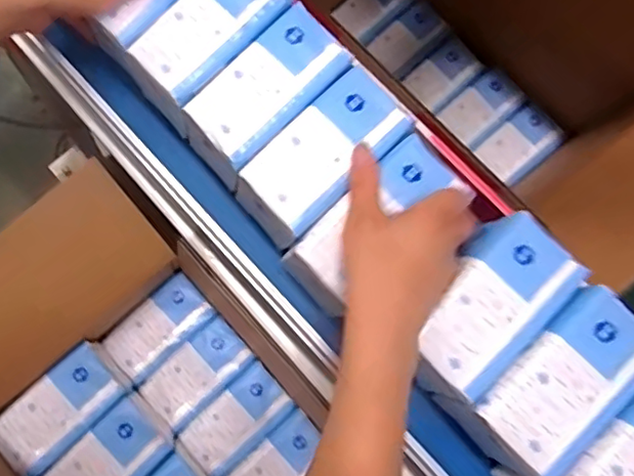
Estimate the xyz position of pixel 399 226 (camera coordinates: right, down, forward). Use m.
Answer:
(0.048, -0.008, 0.395)

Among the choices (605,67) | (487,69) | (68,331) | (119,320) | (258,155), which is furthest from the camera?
(487,69)

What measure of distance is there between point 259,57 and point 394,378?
0.237 meters

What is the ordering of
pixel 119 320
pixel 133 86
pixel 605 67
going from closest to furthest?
pixel 133 86 → pixel 119 320 → pixel 605 67

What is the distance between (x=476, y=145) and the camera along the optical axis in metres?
0.772

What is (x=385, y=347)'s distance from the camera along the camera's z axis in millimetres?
365

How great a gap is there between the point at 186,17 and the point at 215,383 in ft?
1.210

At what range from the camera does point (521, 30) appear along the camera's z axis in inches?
27.38

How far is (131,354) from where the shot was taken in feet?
1.958

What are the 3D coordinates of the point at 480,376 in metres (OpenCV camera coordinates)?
(0.100, 0.089, 0.421)

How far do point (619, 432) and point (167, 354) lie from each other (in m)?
0.387

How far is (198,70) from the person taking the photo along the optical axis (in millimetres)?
415

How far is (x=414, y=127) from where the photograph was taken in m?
0.435

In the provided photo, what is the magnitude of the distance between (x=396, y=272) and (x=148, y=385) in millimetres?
336

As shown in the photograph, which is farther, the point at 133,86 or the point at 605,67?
the point at 605,67

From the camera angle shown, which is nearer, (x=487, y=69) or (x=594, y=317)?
(x=594, y=317)

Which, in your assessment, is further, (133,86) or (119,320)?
(119,320)

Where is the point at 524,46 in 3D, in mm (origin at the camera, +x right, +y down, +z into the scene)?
(221, -217, 713)

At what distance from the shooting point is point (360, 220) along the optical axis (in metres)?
0.396

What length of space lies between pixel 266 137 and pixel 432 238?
0.130 m

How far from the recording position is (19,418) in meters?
0.482

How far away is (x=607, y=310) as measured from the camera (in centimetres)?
43.0

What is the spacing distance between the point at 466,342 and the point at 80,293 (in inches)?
12.59
